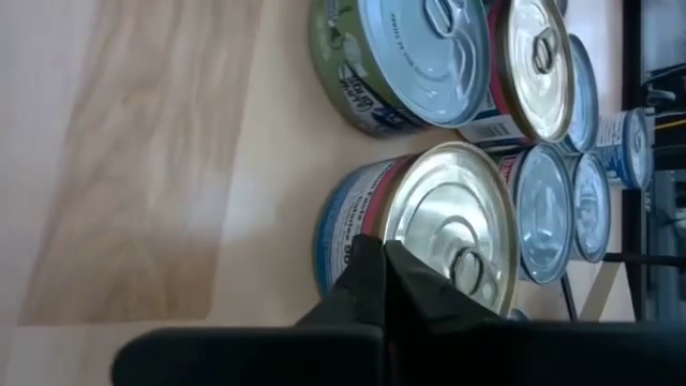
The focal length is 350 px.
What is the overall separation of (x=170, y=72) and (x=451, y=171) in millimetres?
100

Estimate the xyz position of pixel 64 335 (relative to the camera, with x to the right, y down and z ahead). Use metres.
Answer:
(-0.070, 0.034, 0.085)

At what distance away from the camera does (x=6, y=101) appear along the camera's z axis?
0.261 feet

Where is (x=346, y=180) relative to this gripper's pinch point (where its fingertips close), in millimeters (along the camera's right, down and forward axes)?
(-11, -24, 29)

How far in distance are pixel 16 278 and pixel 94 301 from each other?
0.055ft

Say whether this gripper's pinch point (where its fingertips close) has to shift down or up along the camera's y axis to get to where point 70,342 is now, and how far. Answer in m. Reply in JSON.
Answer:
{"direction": "down", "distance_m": 0.018}

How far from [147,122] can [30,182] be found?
30mm

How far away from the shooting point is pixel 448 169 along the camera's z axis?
132 mm

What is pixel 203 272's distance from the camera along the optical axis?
0.327ft

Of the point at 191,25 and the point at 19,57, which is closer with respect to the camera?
the point at 19,57

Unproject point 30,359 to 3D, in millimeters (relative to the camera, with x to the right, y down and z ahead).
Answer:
(-74, 38, 81)

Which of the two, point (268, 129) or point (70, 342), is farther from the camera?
point (268, 129)

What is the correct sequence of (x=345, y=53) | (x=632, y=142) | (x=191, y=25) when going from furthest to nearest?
(x=632, y=142)
(x=345, y=53)
(x=191, y=25)

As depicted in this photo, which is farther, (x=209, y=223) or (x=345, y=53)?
(x=345, y=53)

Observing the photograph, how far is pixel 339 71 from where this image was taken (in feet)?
0.44

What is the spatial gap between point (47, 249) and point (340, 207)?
8.4 cm

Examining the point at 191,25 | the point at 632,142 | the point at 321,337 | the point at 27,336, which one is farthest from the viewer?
the point at 632,142

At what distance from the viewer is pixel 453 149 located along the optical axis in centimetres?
13.5

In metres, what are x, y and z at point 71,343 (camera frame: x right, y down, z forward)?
(-0.069, 0.037, 0.086)

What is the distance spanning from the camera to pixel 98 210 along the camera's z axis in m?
0.09

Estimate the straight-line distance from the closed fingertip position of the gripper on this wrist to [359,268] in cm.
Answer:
2.6

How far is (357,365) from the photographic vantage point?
0.117ft

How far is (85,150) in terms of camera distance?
0.09m

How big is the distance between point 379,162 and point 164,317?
9.0 cm

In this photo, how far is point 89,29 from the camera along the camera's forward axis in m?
0.09

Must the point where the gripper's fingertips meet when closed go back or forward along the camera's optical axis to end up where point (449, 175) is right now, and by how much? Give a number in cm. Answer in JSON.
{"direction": "forward", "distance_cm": 2.3}

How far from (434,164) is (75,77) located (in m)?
0.11
